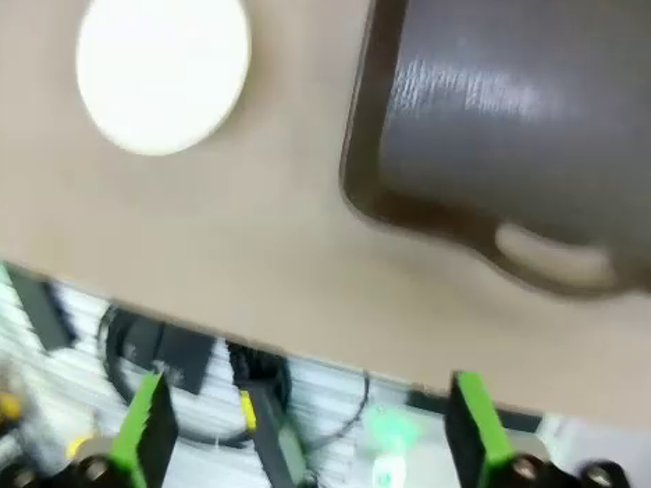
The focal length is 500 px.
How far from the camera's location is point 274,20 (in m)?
0.30

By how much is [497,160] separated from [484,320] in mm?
109

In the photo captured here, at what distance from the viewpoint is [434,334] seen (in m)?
0.34

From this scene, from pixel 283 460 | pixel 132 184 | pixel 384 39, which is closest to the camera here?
pixel 384 39

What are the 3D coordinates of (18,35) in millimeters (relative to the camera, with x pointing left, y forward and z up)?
(249, 335, 172)

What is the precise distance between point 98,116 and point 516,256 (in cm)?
28.0

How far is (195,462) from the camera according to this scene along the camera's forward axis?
618 millimetres

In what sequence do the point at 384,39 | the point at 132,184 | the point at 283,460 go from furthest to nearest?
1. the point at 283,460
2. the point at 132,184
3. the point at 384,39

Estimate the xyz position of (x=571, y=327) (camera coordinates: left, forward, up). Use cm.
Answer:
(-17.1, 32.1, -5.7)

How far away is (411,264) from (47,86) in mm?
307

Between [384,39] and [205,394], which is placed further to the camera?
[205,394]

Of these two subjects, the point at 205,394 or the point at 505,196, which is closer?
the point at 505,196

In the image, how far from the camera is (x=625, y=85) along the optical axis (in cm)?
26.6

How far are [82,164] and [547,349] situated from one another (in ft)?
1.22

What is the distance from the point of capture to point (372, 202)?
302 millimetres

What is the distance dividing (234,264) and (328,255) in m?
0.07

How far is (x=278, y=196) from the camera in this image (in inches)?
13.13

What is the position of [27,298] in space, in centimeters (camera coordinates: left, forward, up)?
(38.6, 57.4, -7.0)

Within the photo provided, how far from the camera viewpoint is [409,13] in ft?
0.92

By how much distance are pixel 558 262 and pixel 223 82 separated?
0.768ft

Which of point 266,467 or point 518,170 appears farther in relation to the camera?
point 266,467

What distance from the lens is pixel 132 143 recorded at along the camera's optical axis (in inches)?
11.35

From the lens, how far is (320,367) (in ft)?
1.75
